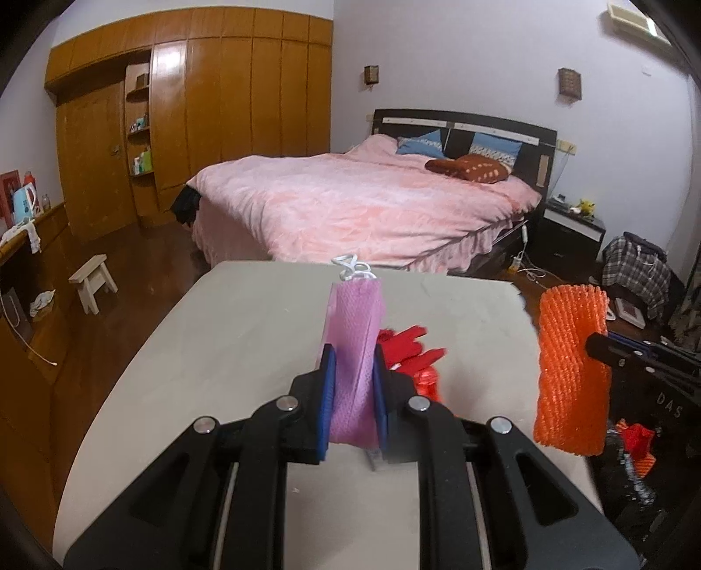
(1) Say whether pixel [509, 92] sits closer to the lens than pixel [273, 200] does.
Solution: no
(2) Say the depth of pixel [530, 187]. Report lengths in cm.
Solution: 167 centimetres
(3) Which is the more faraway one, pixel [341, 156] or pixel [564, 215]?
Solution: pixel [341, 156]
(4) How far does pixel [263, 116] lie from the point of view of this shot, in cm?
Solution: 261 centimetres
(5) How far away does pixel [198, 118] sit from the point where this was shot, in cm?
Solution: 209 centimetres
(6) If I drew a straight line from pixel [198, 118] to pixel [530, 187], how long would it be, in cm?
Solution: 323 centimetres
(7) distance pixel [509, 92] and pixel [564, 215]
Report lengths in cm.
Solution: 117 centimetres
